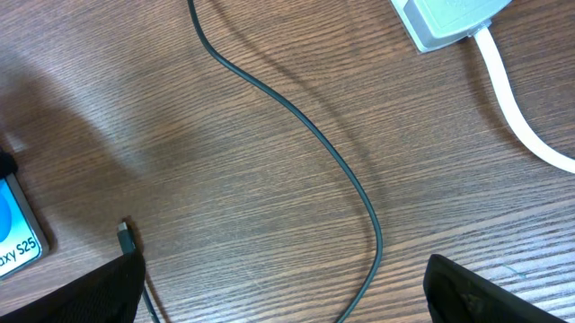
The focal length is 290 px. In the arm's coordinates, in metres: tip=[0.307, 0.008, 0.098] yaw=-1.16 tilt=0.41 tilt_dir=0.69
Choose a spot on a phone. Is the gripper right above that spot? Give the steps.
Phone: pixel (24, 247)
Going straight down, the gripper lands at: (304, 205)
Offset right in the image: about -0.220 m
Offset up in the image: about -0.041 m
Image right, in the arm's axes = (cos(yaw), sin(yaw)) = (cos(-1.16), sin(-1.16)) = (0.399, -0.917)
Image up, in the arm's axes = (-sin(yaw), cos(yaw)) = (0.917, 0.399)
Move = offset right * image right + offset up * image up = -0.220 * (0.399, -0.917) + (-0.041) * (0.917, 0.399) = (-0.125, 0.185) m
Target = tip + move = (0.307, 0.008) + (-0.125, 0.185) = (0.182, 0.193) m
Distance to move = sqrt((-0.125)^2 + 0.185^2) = 0.223 m
Lined up (within 0.02 m)? 0.223 >= 0.02, so no
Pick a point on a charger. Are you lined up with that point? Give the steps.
Charger: pixel (442, 21)
Going straight down, the gripper lands at: (304, 205)
Offset right in the image: about 0.080 m
Offset up in the image: about 0.113 m
Image right, in the arm's axes = (cos(yaw), sin(yaw)) = (cos(-1.16), sin(-1.16)) = (0.399, -0.917)
Image up, in the arm's axes = (-sin(yaw), cos(yaw)) = (0.917, 0.399)
Move = offset right * image right + offset up * image up = 0.080 * (0.399, -0.917) + 0.113 * (0.917, 0.399) = (0.136, -0.028) m
Target = tip + move = (0.307, 0.008) + (0.136, -0.028) = (0.443, -0.020) m
Distance to move = sqrt(0.136^2 + (-0.028)^2) = 0.139 m
Lined up (within 0.02 m)? 0.139 >= 0.02, so no
